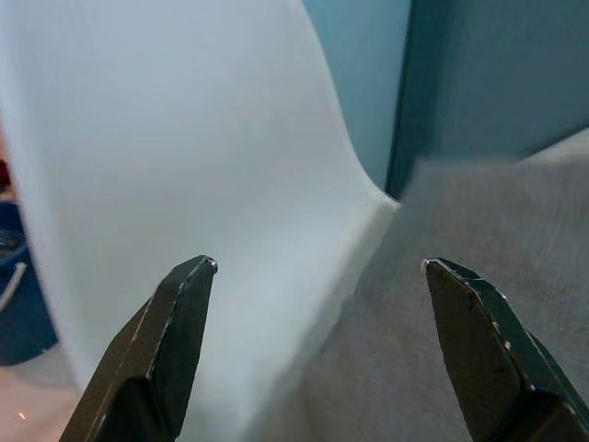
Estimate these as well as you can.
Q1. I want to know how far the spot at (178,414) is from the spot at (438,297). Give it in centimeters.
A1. Just about 7.2 centimeters.

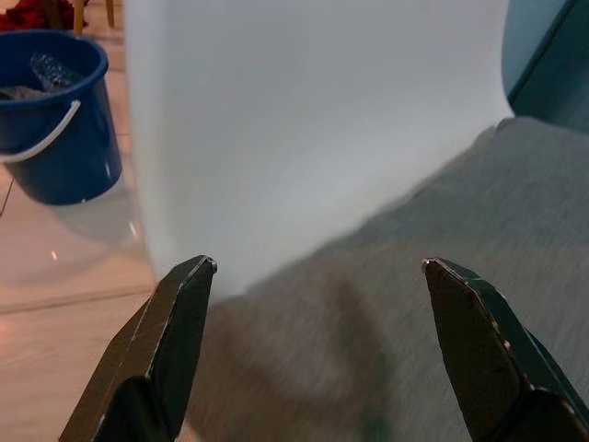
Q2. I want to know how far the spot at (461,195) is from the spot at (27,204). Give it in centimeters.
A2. Just about 92.3 centimeters.

